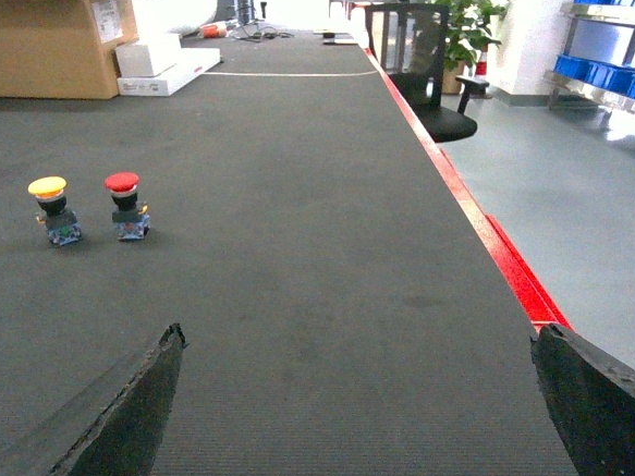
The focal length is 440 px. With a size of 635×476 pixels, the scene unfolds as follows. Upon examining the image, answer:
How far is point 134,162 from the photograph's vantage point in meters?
0.778

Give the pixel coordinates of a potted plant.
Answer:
[472, 4]

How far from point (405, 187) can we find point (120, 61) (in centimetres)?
88.1

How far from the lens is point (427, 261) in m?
0.514

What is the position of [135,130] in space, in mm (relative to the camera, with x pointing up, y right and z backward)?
(230, -388, -932)

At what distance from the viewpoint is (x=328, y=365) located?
374mm

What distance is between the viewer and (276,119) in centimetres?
100.8

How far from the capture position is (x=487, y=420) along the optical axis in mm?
332

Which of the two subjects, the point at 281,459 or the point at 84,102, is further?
the point at 84,102

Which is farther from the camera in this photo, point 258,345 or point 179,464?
point 258,345

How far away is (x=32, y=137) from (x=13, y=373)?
689 millimetres

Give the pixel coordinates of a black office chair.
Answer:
[423,65]

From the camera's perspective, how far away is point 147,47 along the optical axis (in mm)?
1132

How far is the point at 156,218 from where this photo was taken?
0.590 metres

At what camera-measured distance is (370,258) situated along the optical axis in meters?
0.519

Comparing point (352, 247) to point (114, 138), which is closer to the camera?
point (352, 247)

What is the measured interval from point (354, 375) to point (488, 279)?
0.683 feet

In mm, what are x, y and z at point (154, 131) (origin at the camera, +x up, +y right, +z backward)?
(227, -347, -927)

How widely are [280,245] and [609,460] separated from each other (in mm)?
472
